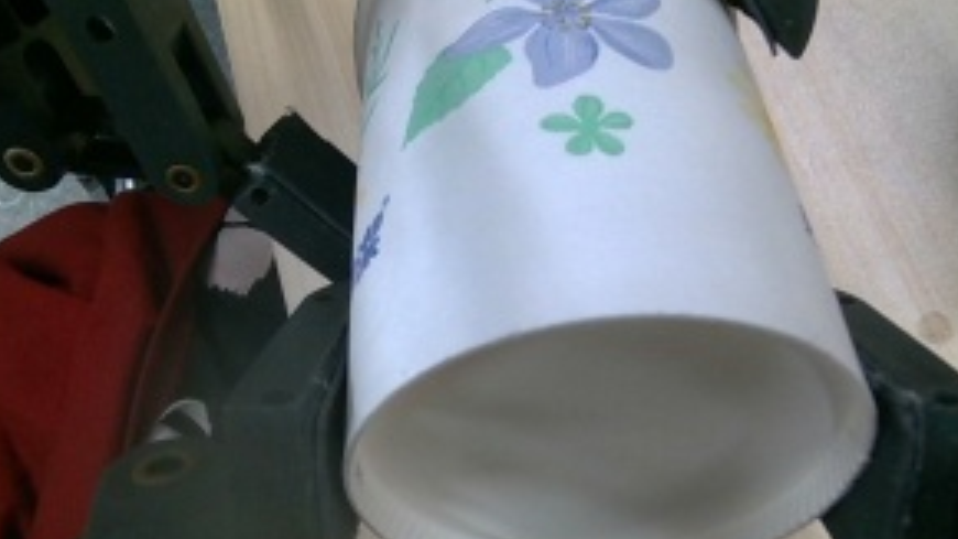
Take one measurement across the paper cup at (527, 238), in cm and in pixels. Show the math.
Physical span ~ 4.2 cm
Endpoints: (358, 238), (810, 238)
Span in the image = 810 - 358 = 452 px
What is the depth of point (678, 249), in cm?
5.3
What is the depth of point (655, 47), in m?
0.07
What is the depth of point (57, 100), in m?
0.10
